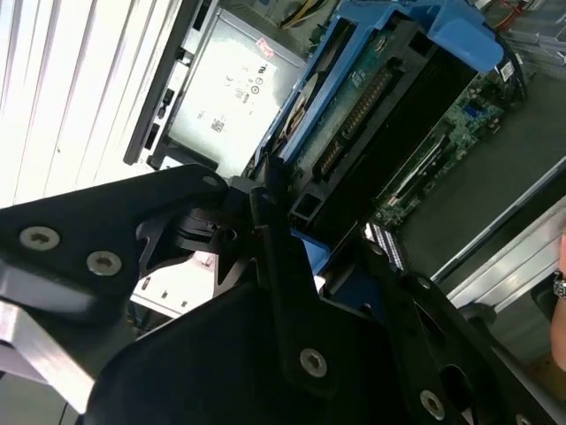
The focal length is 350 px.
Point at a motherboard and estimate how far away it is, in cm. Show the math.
Position in the image: (474, 115)
Opposite edges: (384, 225), (499, 88)
Size in pixels = sqrt((499 - 384)^2 + (225 - 88)^2) = 179 px
Actual size ≈ 22.6 cm
Depth = focal length * actual size / size in pixels = 350 * 22.6 / 179 = 44.2 cm
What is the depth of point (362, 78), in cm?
11.5
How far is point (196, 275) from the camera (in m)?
0.626
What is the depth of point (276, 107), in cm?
30.2
